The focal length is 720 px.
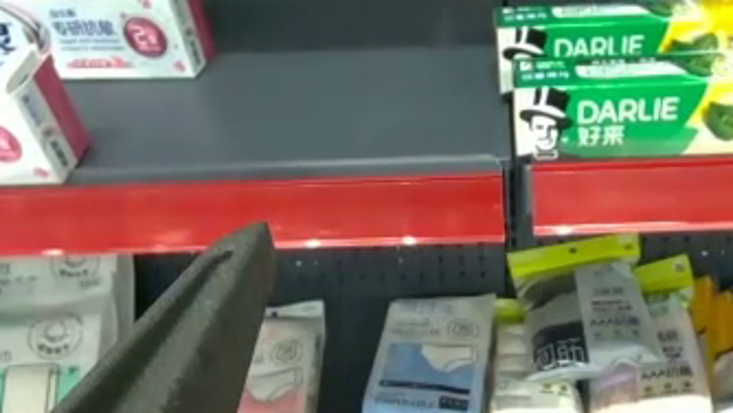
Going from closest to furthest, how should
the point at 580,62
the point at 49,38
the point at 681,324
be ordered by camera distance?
1. the point at 580,62
2. the point at 49,38
3. the point at 681,324

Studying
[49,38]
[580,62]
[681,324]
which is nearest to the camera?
[580,62]

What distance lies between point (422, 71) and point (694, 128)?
193 mm

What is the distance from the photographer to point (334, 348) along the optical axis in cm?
85.4

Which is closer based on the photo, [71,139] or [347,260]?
[71,139]

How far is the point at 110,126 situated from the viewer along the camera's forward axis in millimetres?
492

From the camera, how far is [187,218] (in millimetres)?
443

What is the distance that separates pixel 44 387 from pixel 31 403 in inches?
0.73

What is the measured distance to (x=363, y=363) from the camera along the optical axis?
32.78 inches

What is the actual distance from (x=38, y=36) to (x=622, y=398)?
0.561 meters

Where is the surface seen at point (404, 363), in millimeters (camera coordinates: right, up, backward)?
(41, -169, -771)

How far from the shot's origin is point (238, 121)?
0.472 meters

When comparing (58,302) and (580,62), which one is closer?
(580,62)

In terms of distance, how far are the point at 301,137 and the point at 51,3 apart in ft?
0.634

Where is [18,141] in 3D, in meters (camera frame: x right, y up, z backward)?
(-0.184, 0.032, -0.437)

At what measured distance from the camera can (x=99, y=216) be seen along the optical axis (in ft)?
1.486

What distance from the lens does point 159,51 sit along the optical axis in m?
0.522

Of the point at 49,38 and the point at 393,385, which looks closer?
the point at 49,38

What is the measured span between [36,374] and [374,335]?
0.348 meters

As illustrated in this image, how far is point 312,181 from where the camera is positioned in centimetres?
42.3

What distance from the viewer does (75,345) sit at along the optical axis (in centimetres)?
80.5

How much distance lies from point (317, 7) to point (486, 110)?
0.701ft

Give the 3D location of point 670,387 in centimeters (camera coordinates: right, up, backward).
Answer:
(29.0, -17.4, -65.4)
